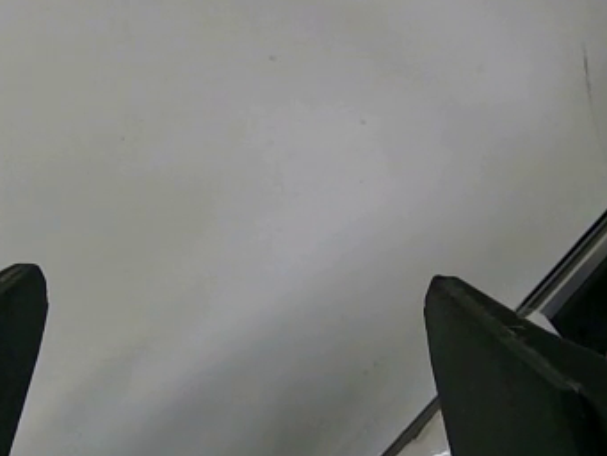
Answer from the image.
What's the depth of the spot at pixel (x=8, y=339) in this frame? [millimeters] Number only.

128

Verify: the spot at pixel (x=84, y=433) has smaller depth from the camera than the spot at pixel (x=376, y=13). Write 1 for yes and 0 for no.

1

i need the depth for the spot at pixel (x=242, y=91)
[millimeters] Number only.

379

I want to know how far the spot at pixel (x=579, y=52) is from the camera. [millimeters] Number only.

488

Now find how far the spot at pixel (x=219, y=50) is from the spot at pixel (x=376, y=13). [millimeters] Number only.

110

